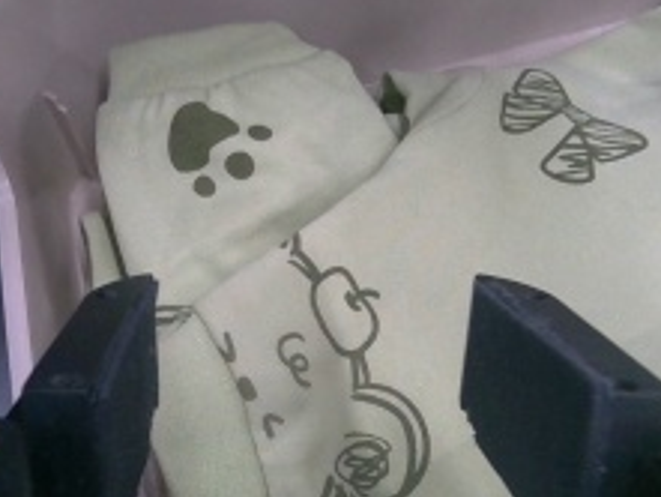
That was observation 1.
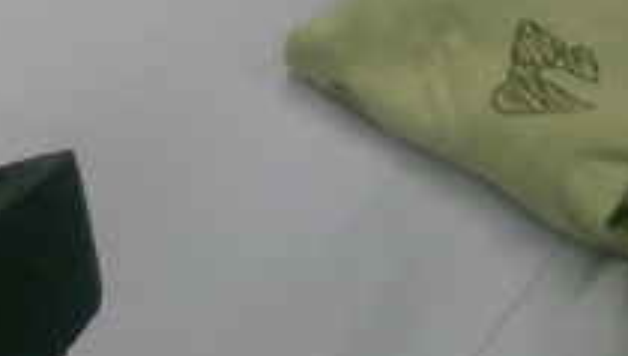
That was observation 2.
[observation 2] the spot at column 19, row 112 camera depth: 23.0 cm
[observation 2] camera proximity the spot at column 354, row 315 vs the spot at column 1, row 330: the spot at column 1, row 330
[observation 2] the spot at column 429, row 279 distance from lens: 19.4 cm
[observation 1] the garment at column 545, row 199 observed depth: 19.4 cm
